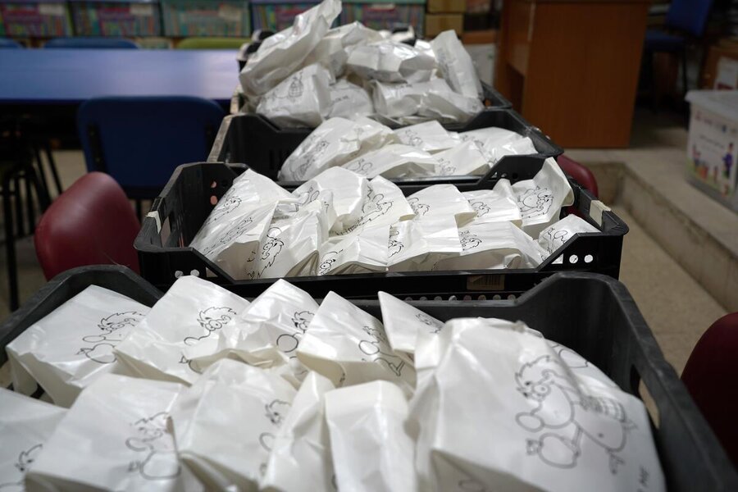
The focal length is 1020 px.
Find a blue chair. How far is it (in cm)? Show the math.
Position in the image: (146, 138)
Edge pixels: (82, 147), (218, 127)
Size in the image = sqrt((218 - 82)^2 + (147 - 127)^2) = 137 px
Actual size: about 29.1 cm
Depth = focal length * actual size / size in the image = 1020 * 29.1 / 137 = 216.7 cm
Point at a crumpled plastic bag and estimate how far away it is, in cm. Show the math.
Position in the image: (73, 344)
Edge pixels: (14, 389), (132, 300)
Size in the image = sqrt((132 - 14)^2 + (389 - 300)^2) = 148 px
Actual size: about 14.7 cm
Depth = focal length * actual size / size in the image = 1020 * 14.7 / 148 = 101.3 cm
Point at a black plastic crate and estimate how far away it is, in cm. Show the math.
Position in the image: (490, 284)
Edge pixels: (138, 239), (617, 251)
Size in the image = sqrt((617 - 138)^2 + (251 - 239)^2) = 479 px
Actual size: about 55.0 cm
Depth = focal length * actual size / size in the image = 1020 * 55.0 / 479 = 117.1 cm
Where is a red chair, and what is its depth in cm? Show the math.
Position in the image: (88, 227)
Edge pixels: (38, 257), (129, 202)
Size in the image = sqrt((129 - 38)^2 + (257 - 202)^2) = 106 px
Actual size: about 15.8 cm
Depth = focal length * actual size / size in the image = 1020 * 15.8 / 106 = 152.0 cm
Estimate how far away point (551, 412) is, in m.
0.885
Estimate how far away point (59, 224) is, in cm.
143.1
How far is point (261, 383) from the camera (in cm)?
95.6
